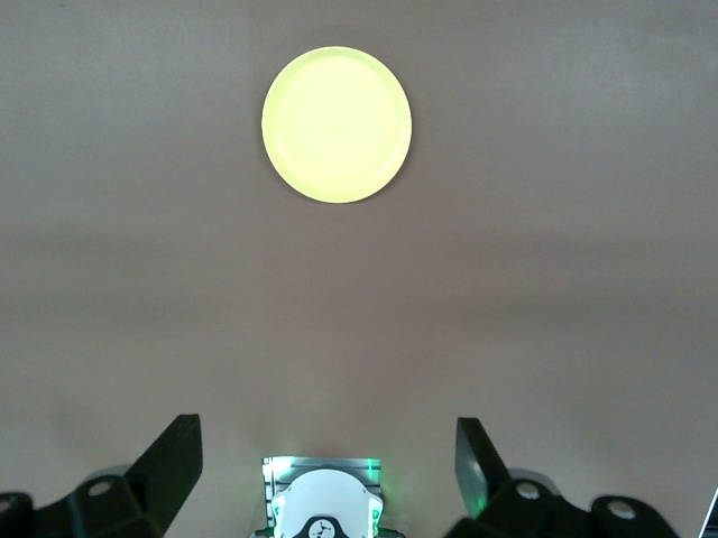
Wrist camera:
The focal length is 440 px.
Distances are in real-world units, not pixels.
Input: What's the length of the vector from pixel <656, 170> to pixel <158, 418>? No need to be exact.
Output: Roughly 0.81 metres.
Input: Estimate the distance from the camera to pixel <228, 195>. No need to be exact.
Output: Roughly 0.58 metres.
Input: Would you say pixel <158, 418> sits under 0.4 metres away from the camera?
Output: Nope.
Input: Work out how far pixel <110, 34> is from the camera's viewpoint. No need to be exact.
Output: Roughly 0.52 metres.
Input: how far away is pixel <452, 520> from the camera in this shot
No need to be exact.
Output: Roughly 0.75 metres.
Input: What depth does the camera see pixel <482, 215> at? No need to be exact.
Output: Roughly 0.58 metres.
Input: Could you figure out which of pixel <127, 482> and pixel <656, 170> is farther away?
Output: Pixel <656, 170>.
